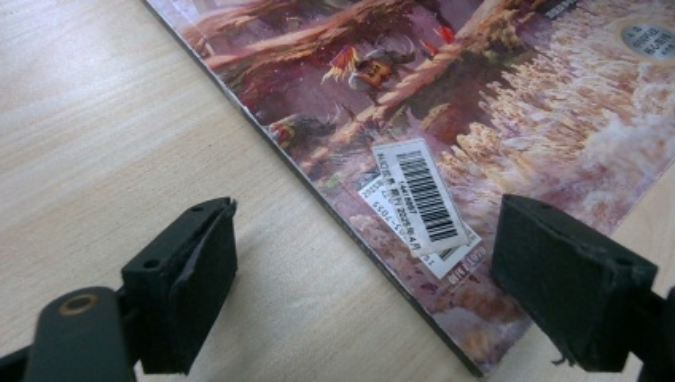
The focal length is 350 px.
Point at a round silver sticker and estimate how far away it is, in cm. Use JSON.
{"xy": [648, 38], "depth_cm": 15.4}
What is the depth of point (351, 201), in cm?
10.8
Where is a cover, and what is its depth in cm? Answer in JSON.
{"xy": [515, 91], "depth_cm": 13.3}
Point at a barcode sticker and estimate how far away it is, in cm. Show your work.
Location: (421, 201)
Opposite edges: (396, 143), (441, 250)
Size in pixels = sqrt((441 - 396)**2 + (250 - 143)**2) = 116 px
Real size ~ 3.9 cm
Distance from the camera = focal length * real size / size in pixels = 350 * 3.9 / 116 = 11.8 cm
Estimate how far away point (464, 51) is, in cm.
14.3
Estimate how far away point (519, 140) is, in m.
0.122
